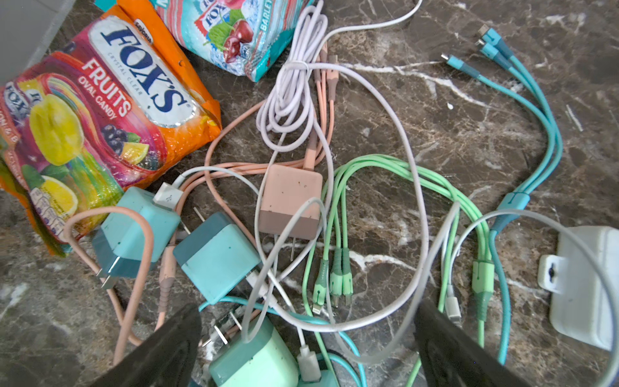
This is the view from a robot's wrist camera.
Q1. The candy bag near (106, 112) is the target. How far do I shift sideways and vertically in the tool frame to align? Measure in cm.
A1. 14.1 to the left, 6.7 up

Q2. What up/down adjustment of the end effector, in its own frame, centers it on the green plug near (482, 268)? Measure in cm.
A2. 3.2 down

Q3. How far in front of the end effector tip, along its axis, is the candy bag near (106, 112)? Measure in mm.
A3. 103

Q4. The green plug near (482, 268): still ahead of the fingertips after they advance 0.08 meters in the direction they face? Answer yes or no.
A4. No.

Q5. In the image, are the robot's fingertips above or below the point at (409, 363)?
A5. Above.

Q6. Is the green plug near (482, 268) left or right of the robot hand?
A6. right

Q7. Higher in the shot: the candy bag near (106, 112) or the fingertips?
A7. The candy bag near (106, 112).

